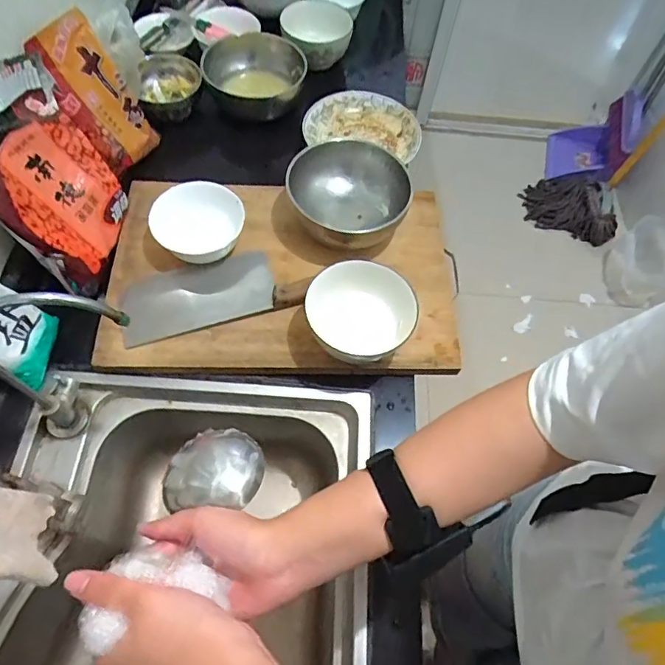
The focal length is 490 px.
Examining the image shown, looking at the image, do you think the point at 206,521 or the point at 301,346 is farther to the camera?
the point at 301,346

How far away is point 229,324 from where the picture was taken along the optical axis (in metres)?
0.633

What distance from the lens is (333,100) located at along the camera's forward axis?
89.0cm

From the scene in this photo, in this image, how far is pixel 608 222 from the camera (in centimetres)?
171.0

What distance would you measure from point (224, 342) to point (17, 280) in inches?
10.92

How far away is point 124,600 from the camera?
0.946 feet

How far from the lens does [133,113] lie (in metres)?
0.752

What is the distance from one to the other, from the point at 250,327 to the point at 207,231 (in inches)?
5.89

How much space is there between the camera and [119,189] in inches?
27.02

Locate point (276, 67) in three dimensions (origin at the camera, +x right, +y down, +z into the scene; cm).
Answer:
(-10.5, -49.4, 90.4)

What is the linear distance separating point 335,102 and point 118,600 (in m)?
0.844

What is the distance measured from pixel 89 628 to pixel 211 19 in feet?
3.624

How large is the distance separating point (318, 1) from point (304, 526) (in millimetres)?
1065

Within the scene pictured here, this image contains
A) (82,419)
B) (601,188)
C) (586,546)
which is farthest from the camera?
(601,188)

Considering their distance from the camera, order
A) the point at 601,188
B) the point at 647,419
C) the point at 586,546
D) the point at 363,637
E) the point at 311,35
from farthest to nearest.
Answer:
the point at 601,188 > the point at 311,35 > the point at 363,637 > the point at 586,546 > the point at 647,419

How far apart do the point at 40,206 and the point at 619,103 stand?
1875 millimetres

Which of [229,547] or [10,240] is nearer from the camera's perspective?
[229,547]

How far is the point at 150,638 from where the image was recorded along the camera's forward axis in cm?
27.8

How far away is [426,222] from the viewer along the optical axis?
0.737 metres

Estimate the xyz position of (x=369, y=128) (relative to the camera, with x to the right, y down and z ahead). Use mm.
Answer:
(67, -368, 876)

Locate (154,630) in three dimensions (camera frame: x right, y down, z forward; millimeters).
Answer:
(-103, 172, 280)

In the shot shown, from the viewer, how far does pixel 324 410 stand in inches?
24.31

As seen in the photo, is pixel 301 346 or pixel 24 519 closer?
pixel 24 519
